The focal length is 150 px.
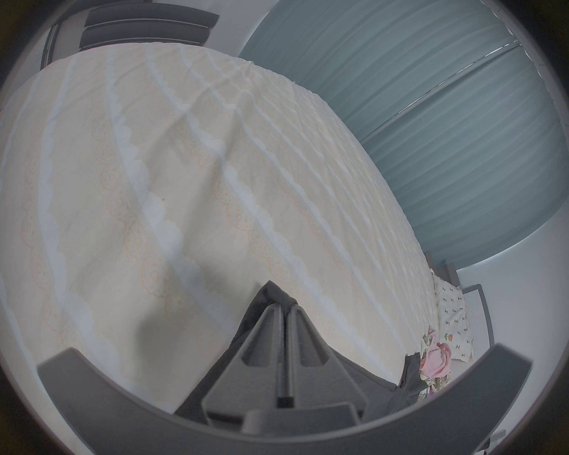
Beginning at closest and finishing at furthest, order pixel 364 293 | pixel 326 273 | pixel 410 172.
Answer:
pixel 326 273 → pixel 364 293 → pixel 410 172

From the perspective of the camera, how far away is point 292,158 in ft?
0.721

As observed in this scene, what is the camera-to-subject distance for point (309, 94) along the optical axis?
63.6 cm

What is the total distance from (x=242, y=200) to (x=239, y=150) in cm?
6.7

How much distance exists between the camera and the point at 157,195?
89mm

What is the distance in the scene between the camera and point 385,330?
0.203 meters

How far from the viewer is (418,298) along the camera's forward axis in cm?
42.3

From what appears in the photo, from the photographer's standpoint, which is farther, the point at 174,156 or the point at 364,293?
the point at 364,293

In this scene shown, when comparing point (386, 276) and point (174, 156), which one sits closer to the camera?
point (174, 156)

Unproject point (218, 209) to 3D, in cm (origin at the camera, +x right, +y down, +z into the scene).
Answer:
(-5.2, -1.4, 11.6)

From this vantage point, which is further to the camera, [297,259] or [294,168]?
[294,168]

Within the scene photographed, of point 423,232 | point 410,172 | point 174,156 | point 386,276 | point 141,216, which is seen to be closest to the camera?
point 141,216

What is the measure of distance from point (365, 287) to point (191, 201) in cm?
24.6

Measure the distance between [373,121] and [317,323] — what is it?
1419mm

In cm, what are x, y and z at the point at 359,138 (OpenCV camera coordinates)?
(62.3, -73.7, 108.6)

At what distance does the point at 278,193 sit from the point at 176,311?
0.141 metres

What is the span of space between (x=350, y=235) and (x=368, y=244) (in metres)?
0.066

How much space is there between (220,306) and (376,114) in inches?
57.96

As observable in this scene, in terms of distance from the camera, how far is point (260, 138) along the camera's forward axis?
19.3 cm

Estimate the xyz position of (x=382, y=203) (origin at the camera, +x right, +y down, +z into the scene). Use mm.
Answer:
(351, -86, 490)

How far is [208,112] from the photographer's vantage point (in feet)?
0.499

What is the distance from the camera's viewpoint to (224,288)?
97 mm

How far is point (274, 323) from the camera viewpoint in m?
0.071
